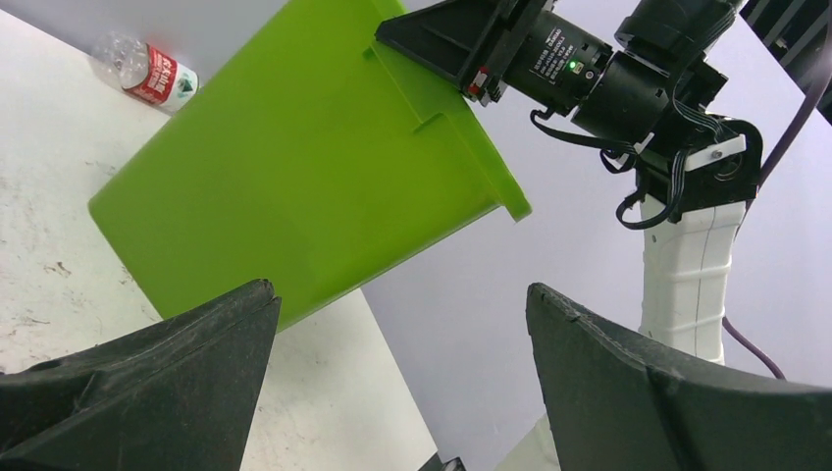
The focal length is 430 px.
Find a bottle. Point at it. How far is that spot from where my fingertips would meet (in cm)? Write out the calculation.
Where the fingertips would meet: at (399, 289), depth ~ 14.9 cm
Bottle: at (142, 71), depth ~ 58.3 cm
Forward = object depth - fingertip depth = 58.3 - 14.9 = 43.4 cm
Right of the fingertips ~ -37.1 cm
Down from the fingertips ~ -25.3 cm
Distance = sqrt(forward**2 + right**2 + down**2) = sqrt(43.4**2 + (-37.1)**2 + (-25.3)**2) = 62.5 cm
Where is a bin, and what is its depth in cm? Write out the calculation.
Position in the image: (325, 162)
Opposite edges: (219, 70), (361, 283)
Apparent size = sqrt((361 - 219)**2 + (283 - 70)**2) = 256 px
Actual size ~ 22.7 cm
Distance from the camera = focal length * actual size / apparent size = 430 * 22.7 / 256 = 38.1 cm
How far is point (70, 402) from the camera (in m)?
0.06
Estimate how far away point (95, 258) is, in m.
0.42
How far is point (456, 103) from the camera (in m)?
0.33
